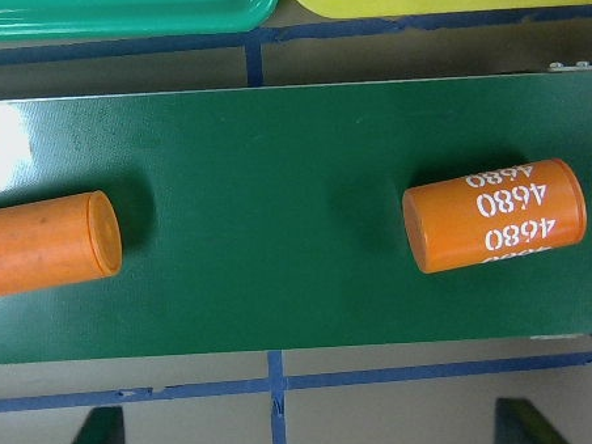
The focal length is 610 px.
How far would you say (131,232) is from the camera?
1.100 ft

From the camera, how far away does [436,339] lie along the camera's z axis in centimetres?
35.8

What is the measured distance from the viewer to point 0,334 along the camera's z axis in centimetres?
34.3

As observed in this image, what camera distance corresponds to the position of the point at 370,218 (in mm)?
341

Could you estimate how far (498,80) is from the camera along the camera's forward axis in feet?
1.078

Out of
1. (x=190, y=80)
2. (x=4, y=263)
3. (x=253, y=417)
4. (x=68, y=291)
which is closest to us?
(x=4, y=263)

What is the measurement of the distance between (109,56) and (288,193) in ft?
0.499

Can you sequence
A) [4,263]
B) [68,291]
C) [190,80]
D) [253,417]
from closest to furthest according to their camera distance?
[4,263]
[68,291]
[190,80]
[253,417]

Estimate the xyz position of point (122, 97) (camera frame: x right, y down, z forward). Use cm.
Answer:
(-9.3, -6.7, 31.8)

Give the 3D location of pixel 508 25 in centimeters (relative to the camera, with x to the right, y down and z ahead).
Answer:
(13.7, -12.6, 39.0)

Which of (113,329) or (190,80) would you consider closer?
(113,329)

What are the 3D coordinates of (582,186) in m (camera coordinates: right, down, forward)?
(0.160, -0.020, 0.346)

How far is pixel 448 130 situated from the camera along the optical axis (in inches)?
13.13

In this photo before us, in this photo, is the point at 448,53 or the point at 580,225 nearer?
the point at 580,225

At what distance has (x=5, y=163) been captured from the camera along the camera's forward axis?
1.061 feet

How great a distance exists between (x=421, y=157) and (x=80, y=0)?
9.06 inches

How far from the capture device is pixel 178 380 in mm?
431

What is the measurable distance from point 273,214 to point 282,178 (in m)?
0.020

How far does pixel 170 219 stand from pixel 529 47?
0.255 meters

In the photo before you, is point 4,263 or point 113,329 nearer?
point 4,263

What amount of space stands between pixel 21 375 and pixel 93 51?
0.758 ft

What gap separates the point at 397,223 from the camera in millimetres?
343

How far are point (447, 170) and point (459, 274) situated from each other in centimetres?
6.0
